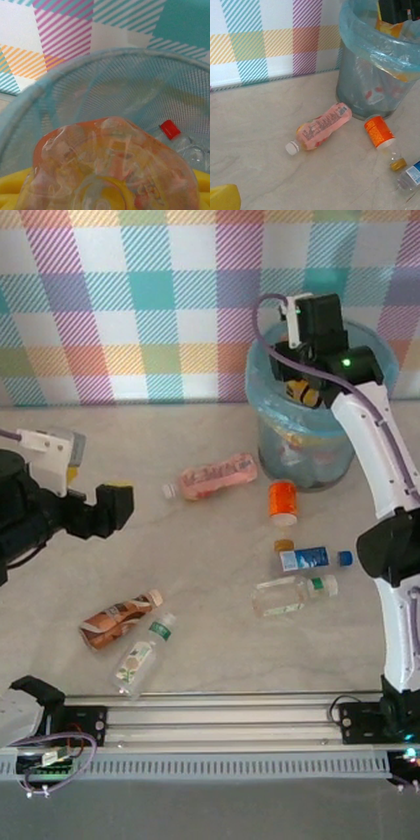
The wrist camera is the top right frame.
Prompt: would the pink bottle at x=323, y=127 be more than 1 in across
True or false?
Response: True.

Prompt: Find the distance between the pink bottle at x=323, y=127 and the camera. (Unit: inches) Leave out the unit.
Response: 19.7

